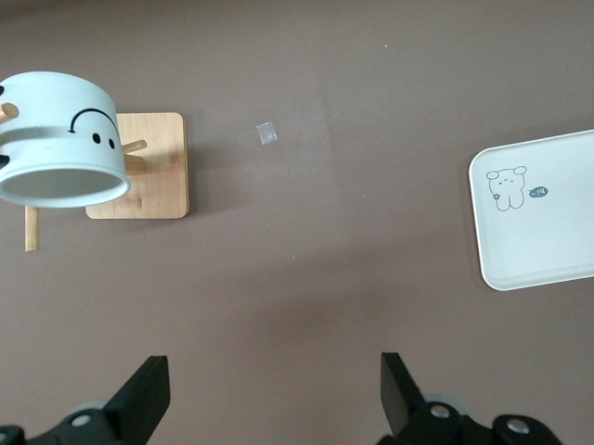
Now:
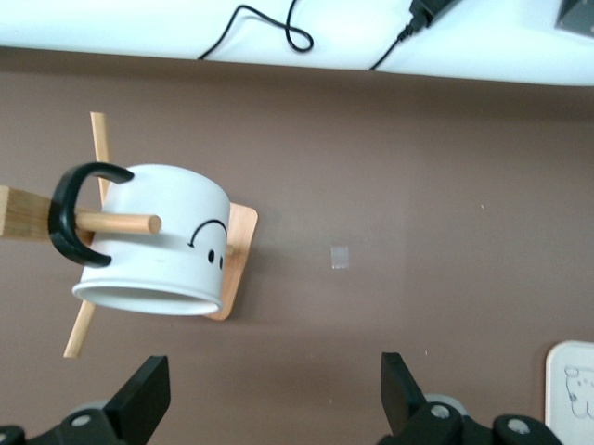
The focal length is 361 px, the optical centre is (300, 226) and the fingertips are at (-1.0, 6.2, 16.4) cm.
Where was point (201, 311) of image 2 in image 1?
[120, 193]
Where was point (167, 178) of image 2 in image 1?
[33, 81]
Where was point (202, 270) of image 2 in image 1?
[90, 149]
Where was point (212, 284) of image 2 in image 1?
[105, 159]
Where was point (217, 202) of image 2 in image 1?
[90, 95]
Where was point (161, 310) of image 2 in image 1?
[89, 202]
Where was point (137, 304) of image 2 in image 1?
[68, 201]
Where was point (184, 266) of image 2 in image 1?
[71, 148]
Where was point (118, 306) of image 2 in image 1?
[53, 205]
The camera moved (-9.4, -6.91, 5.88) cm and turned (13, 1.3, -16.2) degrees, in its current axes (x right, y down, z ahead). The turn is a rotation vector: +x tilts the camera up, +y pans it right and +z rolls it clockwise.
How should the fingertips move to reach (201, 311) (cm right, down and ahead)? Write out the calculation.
In image 1: (120, 193)
Lens distortion: small
With the camera's turn undone = (120, 193) rotated by (-13, -1.3, 16.2) degrees = (117, 224)
Disparity in y = 224 - 311 = -87 px
Pixels from centre = 224 - 226 = -2 px
Depth = (focal length * move down - pixels from centre * move ahead) / disparity = (361 * (-6.91) - (-2) * 5.88) / (-87) = (-2494.51 - (-11.76)) / (-87) = -2482.75 / (-87) = 28.5 cm
Right of the camera = (x - centre x) * depth / focal length = (201 - 300) * 28.5 / 361 = -7.8 cm
Down from the camera = (y - centre y) * depth / focal length = (311 - 226) * 28.5 / 361 = 6.7 cm
From the fingertips = (right, down, depth) - fingertips = (-7.8, 6.7, 28.5) - (-1.0, 6.2, 16.4) = (-6.8, 0.5, 12.1) cm
Is that point where the fingertips would close? no
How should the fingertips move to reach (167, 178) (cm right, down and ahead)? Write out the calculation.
In image 1: (33, 81)
Lens distortion: small
With the camera's turn undone = (33, 81) rotated by (-13, -1.3, 16.2) degrees = (80, 104)
Disparity in x = 80 - 167 = -87 px
Pixels from centre = 80 - 300 = -220 px
Depth = (focal length * move right - pixels from centre * move ahead) / disparity = (361 * (-9.4) - (-220) * 5.88) / (-87) = (-3393.4 - (-1293.6)) / (-87) = -2099.8 / (-87) = 24.1 cm
Right of the camera = (x - centre x) * depth / focal length = (167 - 300) * 24.1 / 361 = -8.9 cm
Down from the camera = (y - centre y) * depth / focal length = (178 - 226) * 24.1 / 361 = -3.2 cm
From the fingertips = (right, down, depth) - fingertips = (-8.9, -3.2, 24.1) - (-1.0, 6.2, 16.4) = (-7.9, -9.4, 7.7) cm
Is that point where the fingertips would close? no
